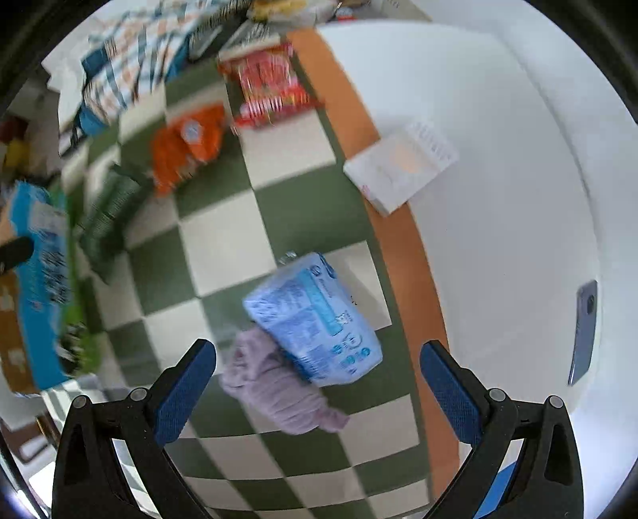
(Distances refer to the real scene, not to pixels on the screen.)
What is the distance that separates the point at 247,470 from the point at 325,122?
376mm

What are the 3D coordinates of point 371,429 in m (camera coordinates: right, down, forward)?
(0.053, 0.154, 0.201)

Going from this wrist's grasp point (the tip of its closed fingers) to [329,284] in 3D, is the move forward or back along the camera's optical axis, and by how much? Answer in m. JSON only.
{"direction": "forward", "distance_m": 0.036}

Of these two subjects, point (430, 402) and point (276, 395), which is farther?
point (430, 402)

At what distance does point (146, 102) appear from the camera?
0.199 metres

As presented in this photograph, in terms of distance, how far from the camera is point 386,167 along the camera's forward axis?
0.185m

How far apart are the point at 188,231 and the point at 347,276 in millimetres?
147

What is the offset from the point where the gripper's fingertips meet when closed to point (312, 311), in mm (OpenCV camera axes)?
(-4, -10, 34)

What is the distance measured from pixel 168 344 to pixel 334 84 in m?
0.305

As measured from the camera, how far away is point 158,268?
20.3 centimetres

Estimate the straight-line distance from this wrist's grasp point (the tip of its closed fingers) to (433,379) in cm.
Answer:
6.3

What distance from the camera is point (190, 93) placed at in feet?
0.644

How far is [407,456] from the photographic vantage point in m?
0.201

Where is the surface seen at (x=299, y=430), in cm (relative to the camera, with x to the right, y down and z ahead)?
(-1.4, 13.0, 17.2)

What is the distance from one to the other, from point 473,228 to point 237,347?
228 millimetres

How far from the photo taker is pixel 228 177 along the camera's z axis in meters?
0.198

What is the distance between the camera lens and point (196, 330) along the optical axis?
20.3 cm

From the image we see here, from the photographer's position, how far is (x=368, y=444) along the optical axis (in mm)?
201

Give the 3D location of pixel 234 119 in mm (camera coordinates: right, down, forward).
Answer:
(-80, -147, 196)

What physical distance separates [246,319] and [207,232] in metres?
0.083

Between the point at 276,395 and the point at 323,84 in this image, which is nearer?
the point at 276,395

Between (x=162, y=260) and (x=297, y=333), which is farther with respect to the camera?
(x=162, y=260)

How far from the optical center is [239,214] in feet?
0.651

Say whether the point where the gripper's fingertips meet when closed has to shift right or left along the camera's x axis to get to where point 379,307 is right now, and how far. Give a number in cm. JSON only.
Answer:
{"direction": "right", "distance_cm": 5.0}

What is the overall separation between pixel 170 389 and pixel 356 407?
0.181 m
